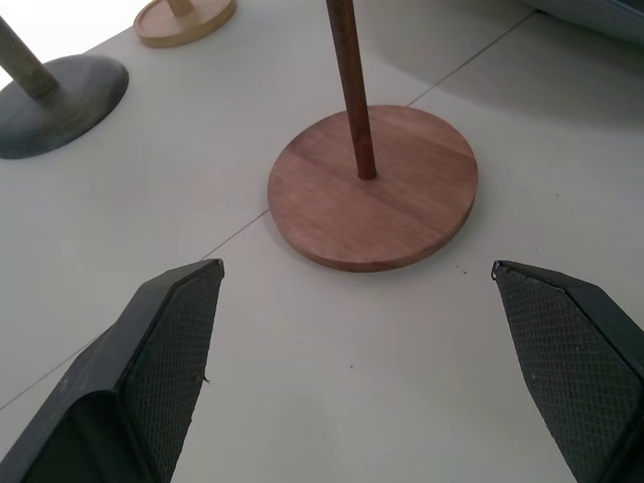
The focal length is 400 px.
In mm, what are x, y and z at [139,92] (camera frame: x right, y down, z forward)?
(-172, -143, 371)

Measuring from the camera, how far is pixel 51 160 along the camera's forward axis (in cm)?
33.9

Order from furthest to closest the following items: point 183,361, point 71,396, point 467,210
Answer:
point 467,210
point 183,361
point 71,396

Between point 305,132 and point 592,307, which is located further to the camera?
point 305,132

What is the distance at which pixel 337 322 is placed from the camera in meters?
0.20

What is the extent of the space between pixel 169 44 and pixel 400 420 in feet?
1.34

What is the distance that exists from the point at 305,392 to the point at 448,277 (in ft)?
0.30

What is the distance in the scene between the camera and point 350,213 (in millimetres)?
228

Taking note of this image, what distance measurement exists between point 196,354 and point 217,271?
0.02 m

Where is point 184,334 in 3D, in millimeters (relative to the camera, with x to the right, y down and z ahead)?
(-26, 17, 76)

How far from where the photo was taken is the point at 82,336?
228 millimetres

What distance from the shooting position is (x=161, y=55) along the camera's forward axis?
400 mm

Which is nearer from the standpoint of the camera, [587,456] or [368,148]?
[587,456]

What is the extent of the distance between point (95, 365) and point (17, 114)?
43.8 centimetres

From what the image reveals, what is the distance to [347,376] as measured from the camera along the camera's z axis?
18.2 centimetres

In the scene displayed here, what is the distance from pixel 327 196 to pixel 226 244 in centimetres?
6.8

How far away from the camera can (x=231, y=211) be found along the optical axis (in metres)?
0.26

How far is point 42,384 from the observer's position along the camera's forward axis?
0.22 m

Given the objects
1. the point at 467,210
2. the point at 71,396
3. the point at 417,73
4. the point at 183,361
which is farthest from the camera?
the point at 417,73

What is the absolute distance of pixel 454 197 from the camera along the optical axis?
21.6 centimetres

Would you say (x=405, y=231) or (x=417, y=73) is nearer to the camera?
(x=405, y=231)

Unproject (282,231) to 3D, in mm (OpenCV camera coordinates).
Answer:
(-23, -7, 232)

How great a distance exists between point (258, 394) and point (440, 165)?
15.9cm
